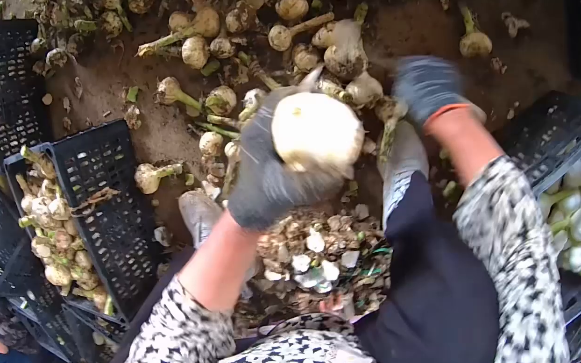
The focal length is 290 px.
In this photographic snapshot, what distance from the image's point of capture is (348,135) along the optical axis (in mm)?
197

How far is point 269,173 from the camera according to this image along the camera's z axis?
204mm

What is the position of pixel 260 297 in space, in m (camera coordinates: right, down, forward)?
(-0.078, 0.312, 0.729)

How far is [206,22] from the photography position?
0.432 metres

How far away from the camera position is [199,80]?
540mm

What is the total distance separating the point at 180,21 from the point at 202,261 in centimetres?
42.6

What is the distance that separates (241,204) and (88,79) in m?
0.662

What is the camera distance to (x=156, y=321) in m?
0.254

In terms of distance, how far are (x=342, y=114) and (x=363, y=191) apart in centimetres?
38.1

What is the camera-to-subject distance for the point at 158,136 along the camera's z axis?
1.959ft

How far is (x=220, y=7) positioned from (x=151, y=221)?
531 mm

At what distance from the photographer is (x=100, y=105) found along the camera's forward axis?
59.9 centimetres

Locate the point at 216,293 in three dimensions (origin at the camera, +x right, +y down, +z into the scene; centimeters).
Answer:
(-7.2, 11.1, 26.2)

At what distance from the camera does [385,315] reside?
0.842ft

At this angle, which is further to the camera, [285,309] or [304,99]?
[285,309]

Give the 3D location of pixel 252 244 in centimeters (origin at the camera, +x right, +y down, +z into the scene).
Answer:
(-3.5, 5.9, 26.2)

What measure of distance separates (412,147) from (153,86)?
54.3 centimetres

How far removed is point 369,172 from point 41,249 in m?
0.764

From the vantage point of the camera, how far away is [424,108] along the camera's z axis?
32.5cm
